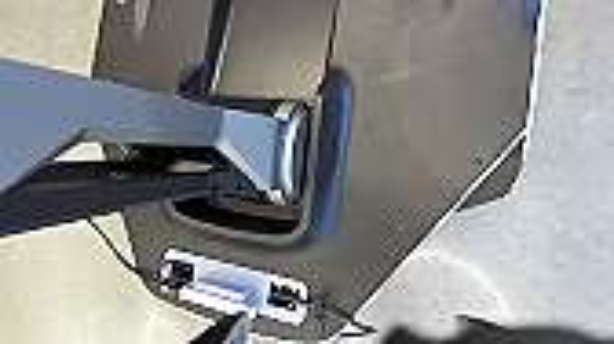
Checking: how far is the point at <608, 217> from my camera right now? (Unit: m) 0.560 metres
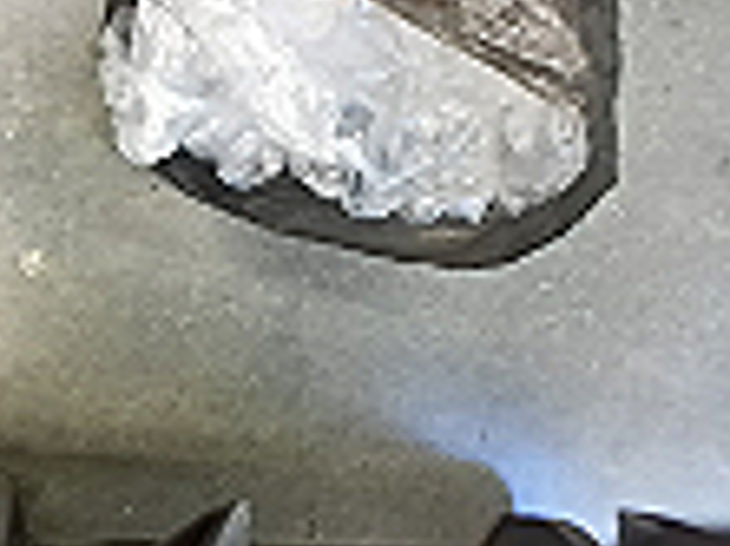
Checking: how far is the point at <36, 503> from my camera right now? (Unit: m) 0.440 metres
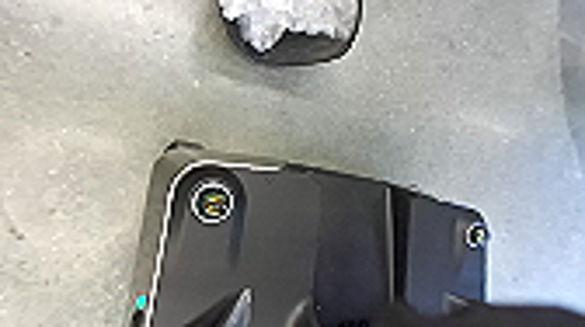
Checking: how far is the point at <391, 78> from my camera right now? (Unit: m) 0.928 metres
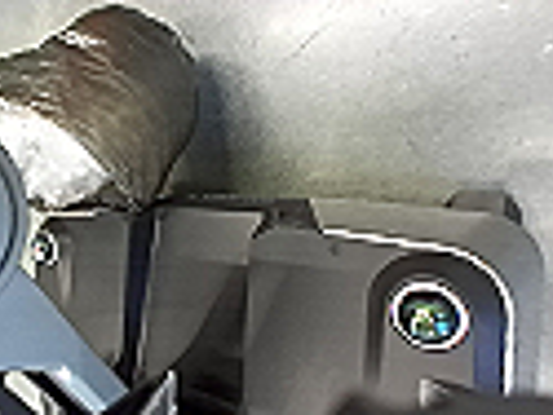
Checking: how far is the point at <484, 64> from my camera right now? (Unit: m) 0.533 metres
